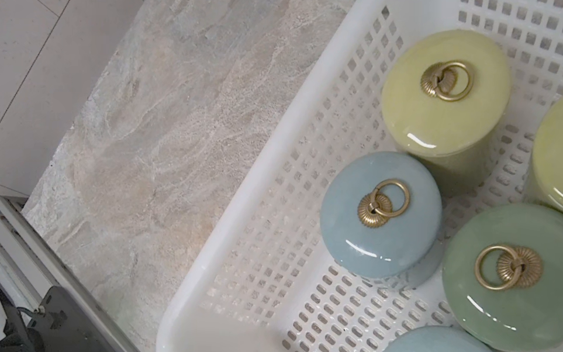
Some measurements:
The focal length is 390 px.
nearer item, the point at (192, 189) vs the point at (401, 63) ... point at (401, 63)
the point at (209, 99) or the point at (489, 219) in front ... point at (489, 219)
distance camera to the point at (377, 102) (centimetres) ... 33.4
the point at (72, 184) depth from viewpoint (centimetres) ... 57.8
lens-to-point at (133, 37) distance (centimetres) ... 62.3
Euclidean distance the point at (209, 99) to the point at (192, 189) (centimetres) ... 10.7
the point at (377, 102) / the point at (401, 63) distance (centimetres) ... 5.5
